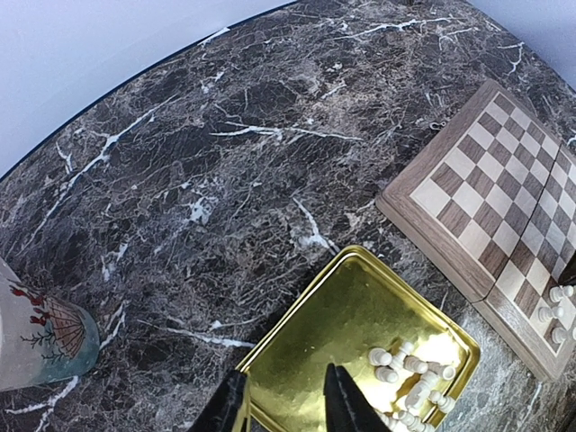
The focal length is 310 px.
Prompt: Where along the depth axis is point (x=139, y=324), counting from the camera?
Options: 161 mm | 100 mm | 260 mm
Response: 260 mm

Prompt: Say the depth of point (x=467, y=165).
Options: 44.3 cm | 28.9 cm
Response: 28.9 cm

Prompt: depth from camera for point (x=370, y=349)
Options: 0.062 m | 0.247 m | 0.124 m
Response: 0.247 m

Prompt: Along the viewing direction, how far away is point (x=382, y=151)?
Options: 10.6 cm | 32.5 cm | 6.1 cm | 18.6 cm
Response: 32.5 cm

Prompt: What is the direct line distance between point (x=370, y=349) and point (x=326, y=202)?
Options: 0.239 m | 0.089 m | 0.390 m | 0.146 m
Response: 0.146 m

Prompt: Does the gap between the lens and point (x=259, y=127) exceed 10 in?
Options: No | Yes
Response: Yes

